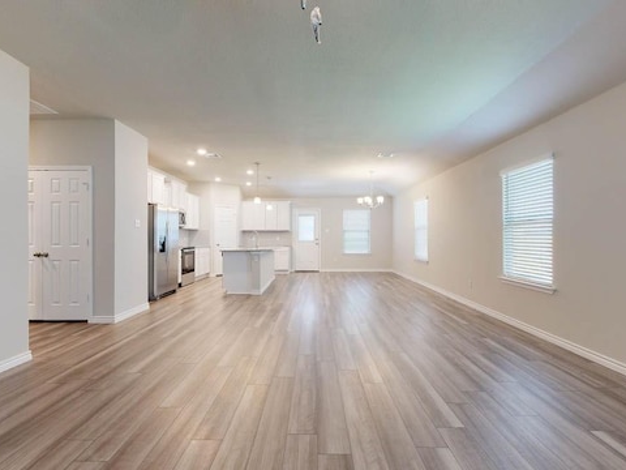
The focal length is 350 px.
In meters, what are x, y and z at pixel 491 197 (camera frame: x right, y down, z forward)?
(2.62, -0.55, 5.17)

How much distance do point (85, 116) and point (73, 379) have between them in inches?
128

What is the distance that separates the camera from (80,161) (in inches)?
178

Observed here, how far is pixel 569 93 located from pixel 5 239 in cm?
517

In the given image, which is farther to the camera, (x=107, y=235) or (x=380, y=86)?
(x=107, y=235)

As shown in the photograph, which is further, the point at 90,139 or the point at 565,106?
the point at 90,139

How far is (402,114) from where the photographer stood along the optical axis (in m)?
4.24

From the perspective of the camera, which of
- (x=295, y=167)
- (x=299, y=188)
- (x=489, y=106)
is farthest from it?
(x=299, y=188)

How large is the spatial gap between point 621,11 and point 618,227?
1.71 metres

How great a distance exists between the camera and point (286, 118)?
4348 millimetres

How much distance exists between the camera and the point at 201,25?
2.48m

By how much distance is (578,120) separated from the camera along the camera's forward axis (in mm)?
3428

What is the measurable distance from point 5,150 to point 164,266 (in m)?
3.83

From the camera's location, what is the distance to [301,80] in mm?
3336

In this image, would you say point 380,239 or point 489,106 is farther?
point 380,239

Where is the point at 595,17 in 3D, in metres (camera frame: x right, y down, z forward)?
(1.84, -1.42, 2.30)

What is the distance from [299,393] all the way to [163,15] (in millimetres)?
2803

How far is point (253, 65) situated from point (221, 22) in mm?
619

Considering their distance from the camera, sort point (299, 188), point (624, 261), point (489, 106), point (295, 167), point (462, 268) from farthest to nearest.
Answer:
point (299, 188) > point (295, 167) > point (462, 268) > point (489, 106) > point (624, 261)

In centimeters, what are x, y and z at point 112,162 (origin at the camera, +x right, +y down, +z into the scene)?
(-261, -95, 452)

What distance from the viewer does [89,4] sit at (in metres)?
2.28

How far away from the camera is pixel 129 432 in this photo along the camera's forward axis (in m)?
2.00

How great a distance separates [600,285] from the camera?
3194 millimetres
